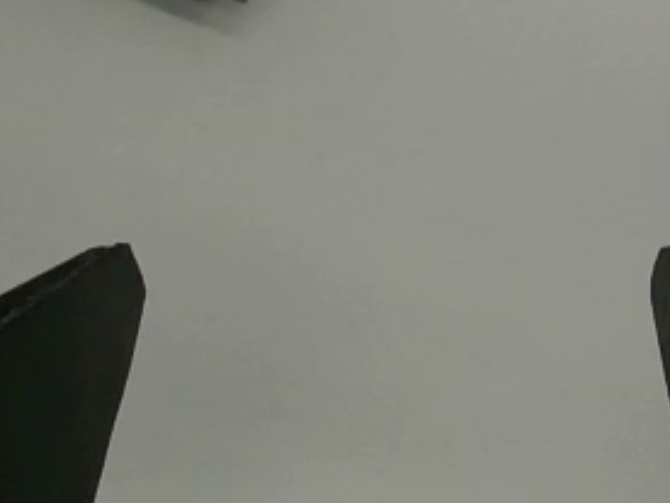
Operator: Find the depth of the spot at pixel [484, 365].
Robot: 464 mm from the camera.
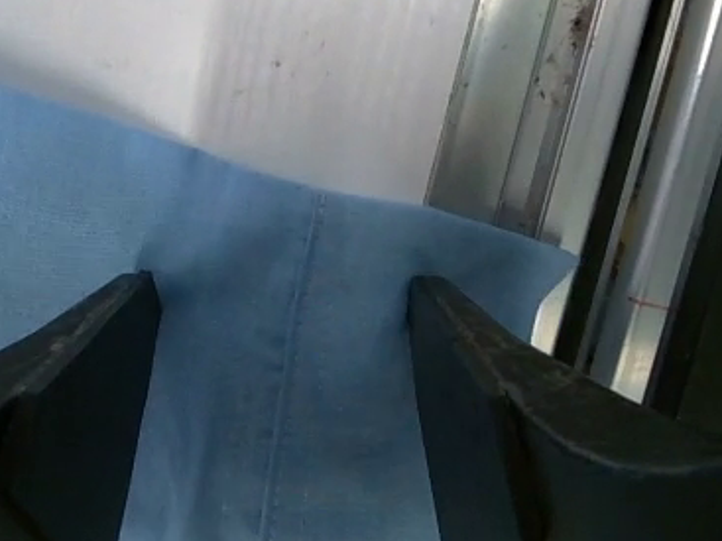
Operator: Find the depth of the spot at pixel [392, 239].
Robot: 142 mm from the camera.
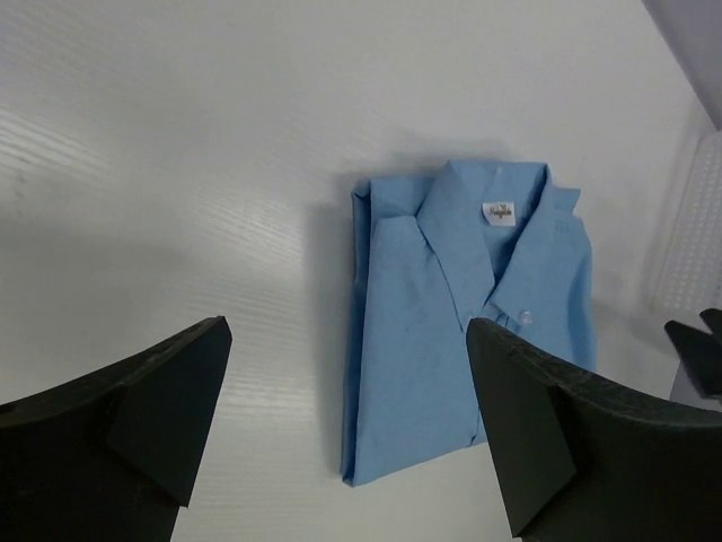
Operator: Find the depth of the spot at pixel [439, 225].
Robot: 324 mm from the camera.
